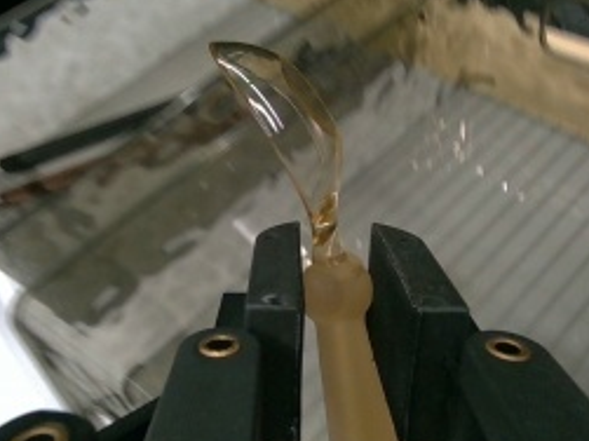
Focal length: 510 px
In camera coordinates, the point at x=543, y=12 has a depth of 241 millimetres.
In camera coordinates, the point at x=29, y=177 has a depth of 313 millimetres.
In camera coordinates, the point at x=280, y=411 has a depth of 76 millimetres.
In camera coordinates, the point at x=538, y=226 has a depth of 230 millimetres.
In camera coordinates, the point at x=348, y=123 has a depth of 280 millimetres.
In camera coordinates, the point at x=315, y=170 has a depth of 105 millimetres.
